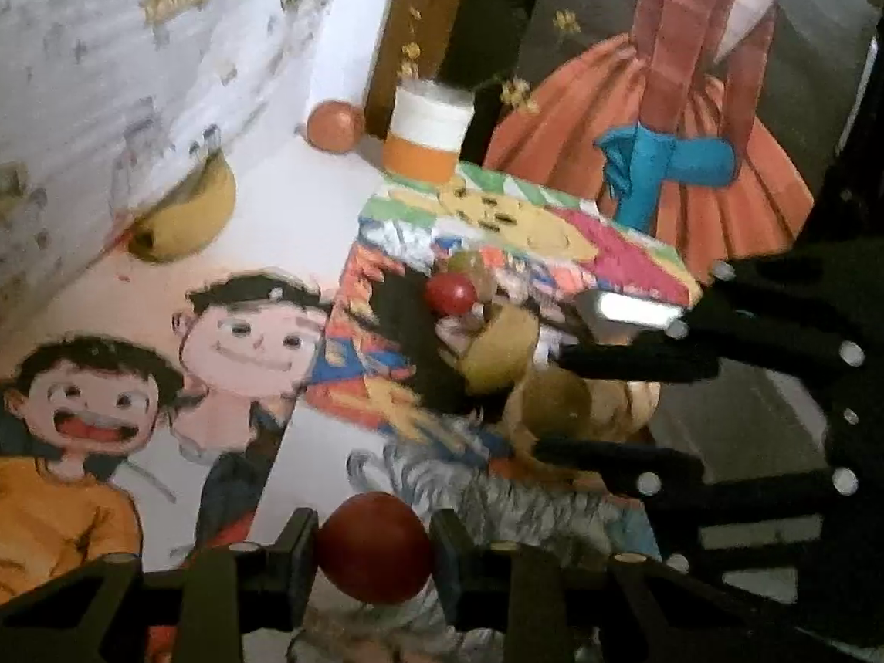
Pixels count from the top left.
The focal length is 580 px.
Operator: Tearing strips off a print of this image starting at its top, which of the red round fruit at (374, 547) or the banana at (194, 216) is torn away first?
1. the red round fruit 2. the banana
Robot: 2.
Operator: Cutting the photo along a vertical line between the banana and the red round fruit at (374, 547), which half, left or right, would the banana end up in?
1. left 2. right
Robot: 1.
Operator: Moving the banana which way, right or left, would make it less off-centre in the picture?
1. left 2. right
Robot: 2.
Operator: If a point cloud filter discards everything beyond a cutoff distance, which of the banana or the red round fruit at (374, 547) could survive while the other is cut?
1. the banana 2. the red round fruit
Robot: 2.
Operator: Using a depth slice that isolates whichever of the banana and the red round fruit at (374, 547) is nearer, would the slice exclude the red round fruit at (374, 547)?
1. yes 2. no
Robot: 2.
